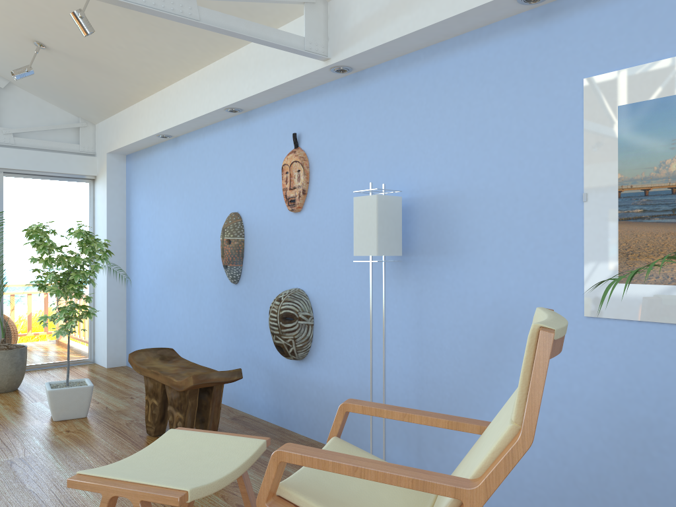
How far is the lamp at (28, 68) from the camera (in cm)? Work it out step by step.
Opposite edges: (43, 44), (15, 80)
Actual size ≈ 37.1 cm
Apparent size = √((43 - 15)² + (80 - 44)²) = 46 px
Focal length ≈ 590 px
Distance from the camera = focal length · actual size / apparent size = 590 · 37.1 / 46 = 475.8 cm
